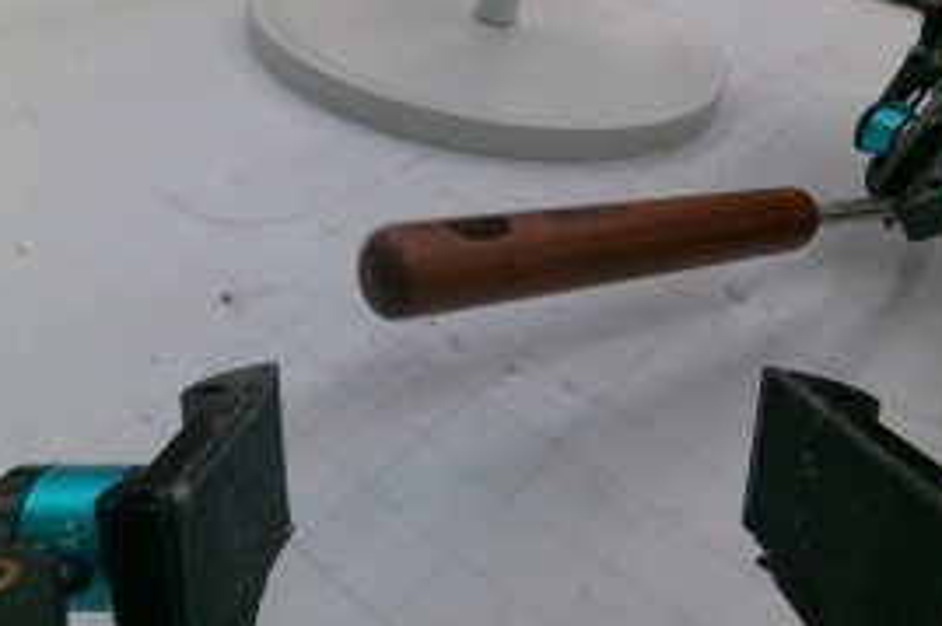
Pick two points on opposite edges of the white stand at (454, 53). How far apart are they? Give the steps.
Actual size ≈ 19.6 cm
Edges: (252, 35), (726, 78)
Size in the image = √((726 − 252)² + (78 − 35)²) = 476 px
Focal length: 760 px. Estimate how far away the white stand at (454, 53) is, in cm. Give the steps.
Distance = focal length × actual size / size in the image = 760 × 19.6 / 476 = 31.3 cm
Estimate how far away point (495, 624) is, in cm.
14.2
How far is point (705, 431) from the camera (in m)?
0.186
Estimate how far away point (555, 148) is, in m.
0.269
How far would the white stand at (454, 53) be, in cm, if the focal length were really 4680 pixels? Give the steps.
Distance = focal length × actual size / size in the image = 4680 × 19.6 / 476 = 192.7 cm
